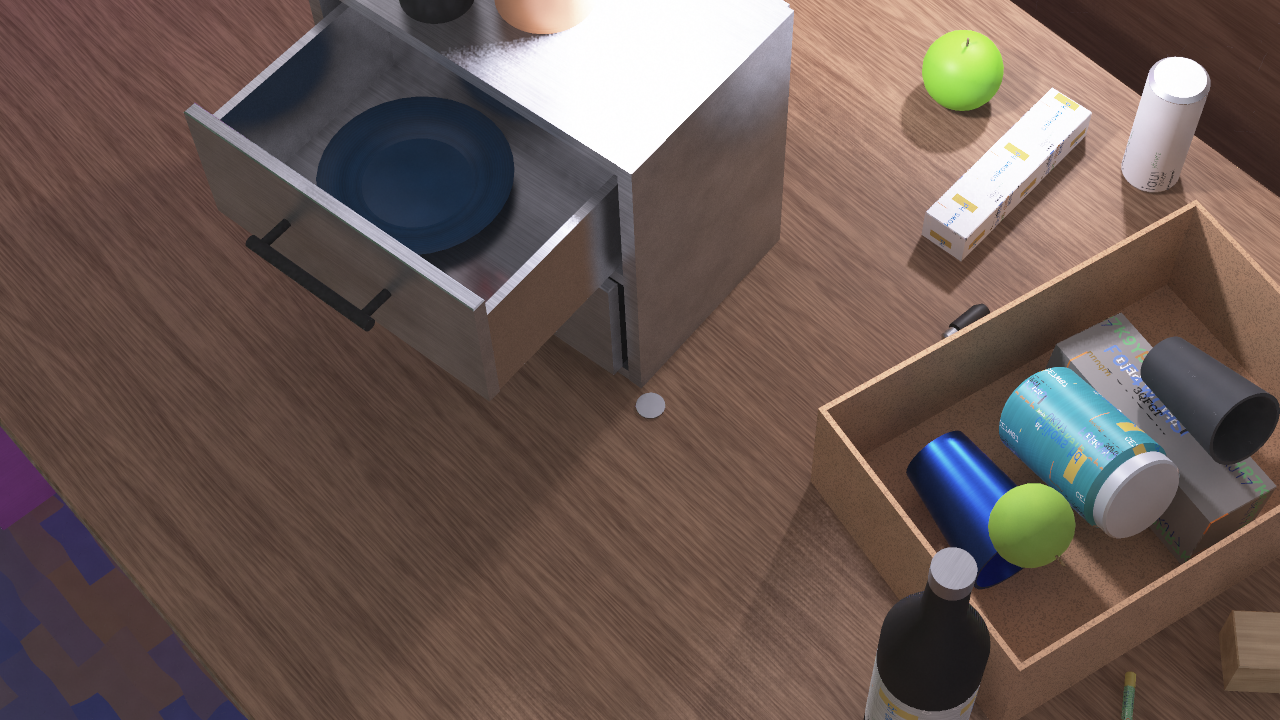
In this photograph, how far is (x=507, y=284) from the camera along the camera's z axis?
55.94 inches

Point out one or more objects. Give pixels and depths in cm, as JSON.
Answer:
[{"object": "plate", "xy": [420, 170], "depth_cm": 160.1}]

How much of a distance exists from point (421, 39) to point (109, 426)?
455mm

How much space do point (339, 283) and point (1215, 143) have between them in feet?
3.74

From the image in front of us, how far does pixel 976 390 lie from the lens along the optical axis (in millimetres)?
1663

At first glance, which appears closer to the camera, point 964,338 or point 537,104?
point 537,104

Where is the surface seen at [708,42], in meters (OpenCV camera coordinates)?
(0.052, -0.243, 1.485)

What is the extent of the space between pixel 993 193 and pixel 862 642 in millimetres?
440

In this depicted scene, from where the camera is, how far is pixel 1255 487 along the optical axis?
1.53 m

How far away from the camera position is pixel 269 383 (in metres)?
1.69

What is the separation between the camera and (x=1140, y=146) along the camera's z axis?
173.1cm

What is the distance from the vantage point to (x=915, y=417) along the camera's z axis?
1634 millimetres

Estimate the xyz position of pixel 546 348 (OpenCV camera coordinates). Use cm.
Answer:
(-8.2, -1.0, 170.3)

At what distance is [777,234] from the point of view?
174.6 centimetres

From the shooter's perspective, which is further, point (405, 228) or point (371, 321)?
point (405, 228)

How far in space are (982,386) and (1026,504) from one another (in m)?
0.23

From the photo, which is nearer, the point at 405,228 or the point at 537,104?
the point at 537,104

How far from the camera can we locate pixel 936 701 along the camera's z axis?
1344 mm
